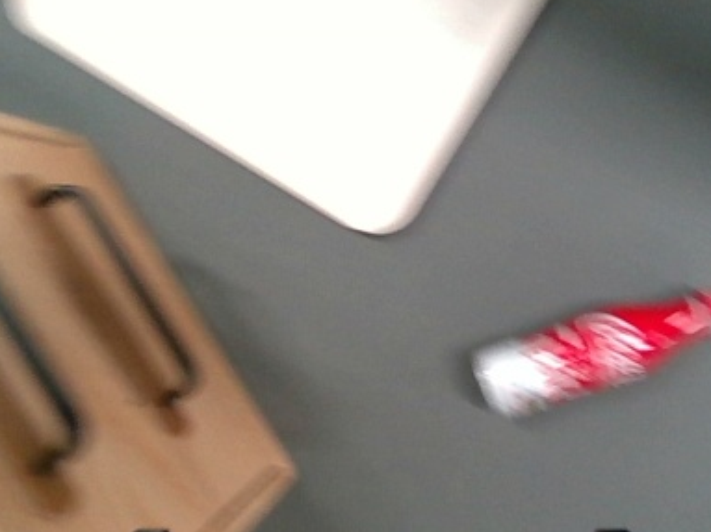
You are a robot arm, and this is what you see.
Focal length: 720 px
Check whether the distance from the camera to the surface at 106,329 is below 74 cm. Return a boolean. True
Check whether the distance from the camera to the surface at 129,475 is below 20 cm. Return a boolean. False
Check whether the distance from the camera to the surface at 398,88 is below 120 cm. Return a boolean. True
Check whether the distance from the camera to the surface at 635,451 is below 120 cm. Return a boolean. True
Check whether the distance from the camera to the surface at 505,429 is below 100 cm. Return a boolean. True
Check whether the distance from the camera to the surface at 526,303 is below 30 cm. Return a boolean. False
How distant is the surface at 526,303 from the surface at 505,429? Looks like 10.5 cm.
